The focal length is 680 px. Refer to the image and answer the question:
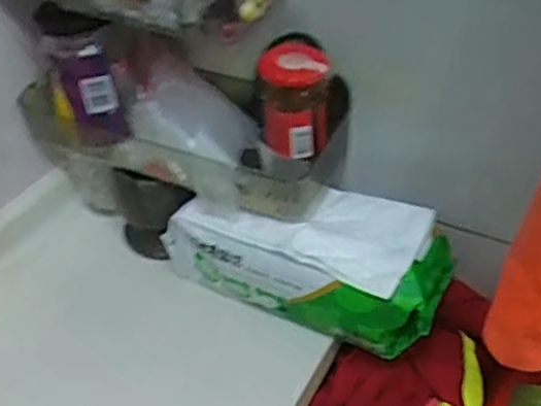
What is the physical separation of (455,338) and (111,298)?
388 mm

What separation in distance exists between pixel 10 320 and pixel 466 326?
0.52m

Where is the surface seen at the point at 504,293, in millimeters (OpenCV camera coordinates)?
(183, 70, 526)

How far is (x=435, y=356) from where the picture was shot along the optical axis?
73.3 centimetres

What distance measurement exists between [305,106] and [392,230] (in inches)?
5.65

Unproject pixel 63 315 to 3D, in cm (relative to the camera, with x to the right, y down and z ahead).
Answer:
(-24.0, 13.1, 79.1)

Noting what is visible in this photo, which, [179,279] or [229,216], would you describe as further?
[179,279]

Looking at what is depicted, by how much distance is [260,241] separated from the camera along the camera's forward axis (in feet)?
2.19

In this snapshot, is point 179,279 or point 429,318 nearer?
point 429,318

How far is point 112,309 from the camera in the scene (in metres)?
0.78

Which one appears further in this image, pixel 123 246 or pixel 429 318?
pixel 123 246

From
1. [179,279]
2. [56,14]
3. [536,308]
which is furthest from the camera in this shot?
[179,279]

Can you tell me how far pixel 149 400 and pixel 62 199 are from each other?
25.9cm

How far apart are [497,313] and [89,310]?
46.5 cm

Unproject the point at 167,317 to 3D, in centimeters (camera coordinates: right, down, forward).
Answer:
(-11.7, 13.1, 77.4)

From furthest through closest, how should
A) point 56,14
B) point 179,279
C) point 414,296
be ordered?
1. point 179,279
2. point 56,14
3. point 414,296

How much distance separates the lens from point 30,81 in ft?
2.53

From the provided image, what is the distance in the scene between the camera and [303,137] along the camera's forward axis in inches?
25.62

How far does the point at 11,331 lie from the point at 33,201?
0.16 metres

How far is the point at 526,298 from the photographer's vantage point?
1.677 ft

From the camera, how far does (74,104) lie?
0.72 metres

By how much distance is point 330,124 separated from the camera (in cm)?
67.8

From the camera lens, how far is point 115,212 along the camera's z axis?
83.2 cm
